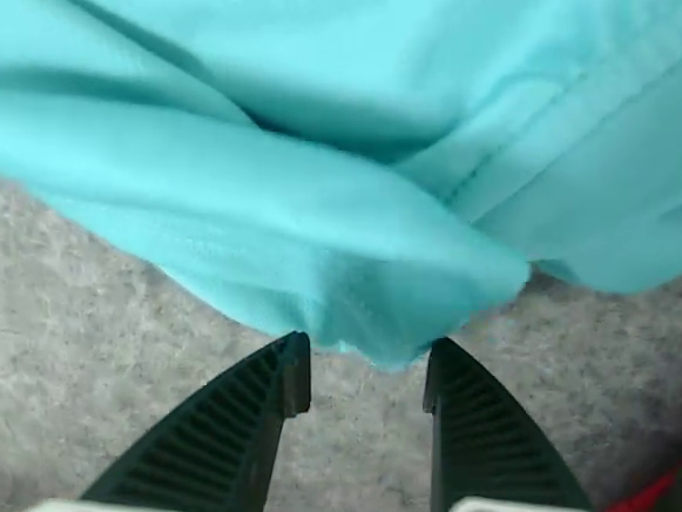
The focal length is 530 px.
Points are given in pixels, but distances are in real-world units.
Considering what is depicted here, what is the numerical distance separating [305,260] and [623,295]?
0.09m

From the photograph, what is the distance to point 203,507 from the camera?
0.261 ft

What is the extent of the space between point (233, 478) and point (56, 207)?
0.09 metres

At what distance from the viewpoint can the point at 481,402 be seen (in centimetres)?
10.2

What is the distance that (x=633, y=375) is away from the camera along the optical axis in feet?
0.51

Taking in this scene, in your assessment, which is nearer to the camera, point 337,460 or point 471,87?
point 471,87

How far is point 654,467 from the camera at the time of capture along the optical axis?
0.563 feet

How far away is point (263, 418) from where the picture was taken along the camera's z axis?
10.0 cm

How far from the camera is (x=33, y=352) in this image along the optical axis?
0.16 m

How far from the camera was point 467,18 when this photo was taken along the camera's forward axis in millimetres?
113

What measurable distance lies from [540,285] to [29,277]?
0.463 ft

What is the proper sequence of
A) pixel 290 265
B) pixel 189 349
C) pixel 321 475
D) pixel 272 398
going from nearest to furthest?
pixel 272 398 < pixel 290 265 < pixel 189 349 < pixel 321 475

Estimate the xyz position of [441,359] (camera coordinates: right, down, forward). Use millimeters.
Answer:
(23, 23, 117)

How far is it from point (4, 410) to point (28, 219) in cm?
7.6

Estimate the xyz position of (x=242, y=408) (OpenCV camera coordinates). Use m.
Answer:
(-0.019, 0.029, 0.102)

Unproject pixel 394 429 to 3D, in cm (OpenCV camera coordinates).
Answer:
(1.7, 5.6, 17.0)

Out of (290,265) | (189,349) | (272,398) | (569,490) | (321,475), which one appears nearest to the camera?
(569,490)

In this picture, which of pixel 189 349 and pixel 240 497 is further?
pixel 189 349

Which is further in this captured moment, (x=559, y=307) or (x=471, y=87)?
(x=559, y=307)

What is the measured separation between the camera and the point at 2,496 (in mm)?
197

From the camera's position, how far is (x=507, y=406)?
100 millimetres

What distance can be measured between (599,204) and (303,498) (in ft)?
0.46

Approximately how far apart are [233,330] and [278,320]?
0.02 m
